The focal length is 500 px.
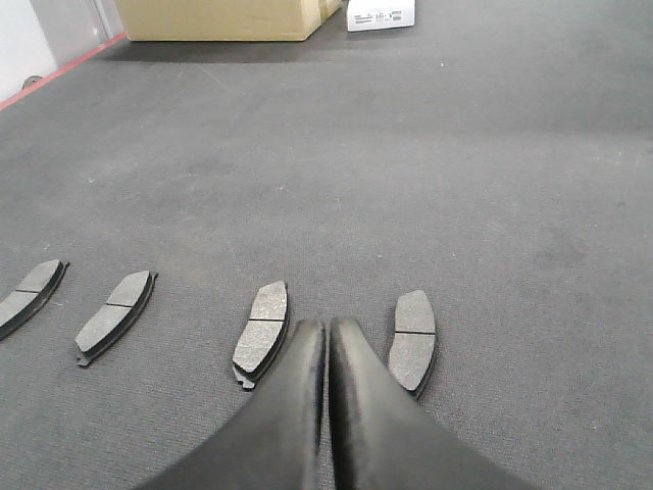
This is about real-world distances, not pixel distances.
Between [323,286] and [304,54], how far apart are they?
25.51 inches

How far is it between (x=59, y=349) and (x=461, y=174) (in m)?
0.462

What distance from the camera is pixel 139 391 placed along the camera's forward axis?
41.5cm

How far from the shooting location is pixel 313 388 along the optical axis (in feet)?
0.291

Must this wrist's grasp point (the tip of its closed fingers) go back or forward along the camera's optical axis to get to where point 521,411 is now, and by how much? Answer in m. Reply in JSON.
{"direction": "forward", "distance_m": 0.240}

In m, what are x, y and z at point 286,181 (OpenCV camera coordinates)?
(-0.048, -0.060, 0.637)

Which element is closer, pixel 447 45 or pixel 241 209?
pixel 241 209

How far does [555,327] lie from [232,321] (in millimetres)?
277

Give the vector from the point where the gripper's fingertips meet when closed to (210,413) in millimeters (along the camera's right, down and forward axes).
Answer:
(-87, 113, 270)

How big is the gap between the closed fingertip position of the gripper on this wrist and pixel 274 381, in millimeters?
33

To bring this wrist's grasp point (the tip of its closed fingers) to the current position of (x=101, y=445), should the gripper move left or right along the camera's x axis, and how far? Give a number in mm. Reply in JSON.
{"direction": "left", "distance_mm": 166}

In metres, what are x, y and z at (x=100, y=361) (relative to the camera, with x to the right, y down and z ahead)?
(-0.195, 0.116, 0.444)

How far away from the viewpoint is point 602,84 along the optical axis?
743 millimetres

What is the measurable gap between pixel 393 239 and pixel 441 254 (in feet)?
0.173

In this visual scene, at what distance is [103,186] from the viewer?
68.1cm

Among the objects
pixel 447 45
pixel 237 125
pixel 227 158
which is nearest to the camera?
pixel 227 158

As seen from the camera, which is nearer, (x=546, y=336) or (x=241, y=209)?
(x=546, y=336)

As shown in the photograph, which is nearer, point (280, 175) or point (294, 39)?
point (280, 175)

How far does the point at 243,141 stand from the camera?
28.90 inches

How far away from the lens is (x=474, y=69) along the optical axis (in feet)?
2.745

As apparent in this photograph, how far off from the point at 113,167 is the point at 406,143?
16.15 inches

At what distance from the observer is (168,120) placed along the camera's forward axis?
0.822m

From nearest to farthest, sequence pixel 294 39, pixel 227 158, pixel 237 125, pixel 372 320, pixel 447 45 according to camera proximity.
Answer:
1. pixel 372 320
2. pixel 227 158
3. pixel 237 125
4. pixel 447 45
5. pixel 294 39

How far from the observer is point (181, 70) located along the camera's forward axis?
3.298ft

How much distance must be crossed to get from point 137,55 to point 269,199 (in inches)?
27.87

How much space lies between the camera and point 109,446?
1.246ft

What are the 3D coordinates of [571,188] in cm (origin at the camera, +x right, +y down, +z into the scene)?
(27.0, -4.4, 55.5)
